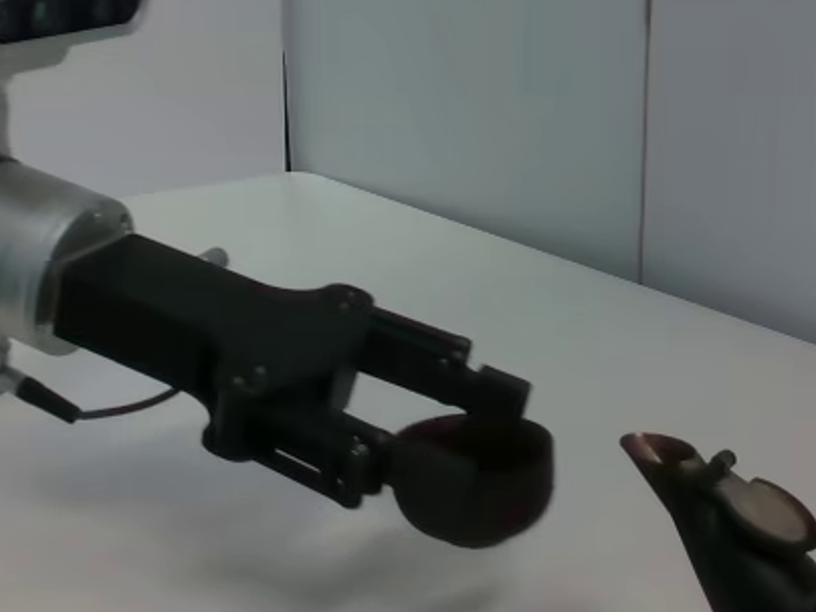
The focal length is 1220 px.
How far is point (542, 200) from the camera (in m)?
0.79
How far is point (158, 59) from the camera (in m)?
0.94
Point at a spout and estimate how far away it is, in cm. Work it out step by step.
Position in the image: (748, 536)
Opposite edges: (691, 563), (800, 503)
Size in pixels = sqrt((800 - 691)^2 + (563 - 503)^2) = 124 px
True size: about 2.6 cm
Depth = focal length * true size / size in pixels = 1220 * 2.6 / 124 = 25.6 cm
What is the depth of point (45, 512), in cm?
46.7
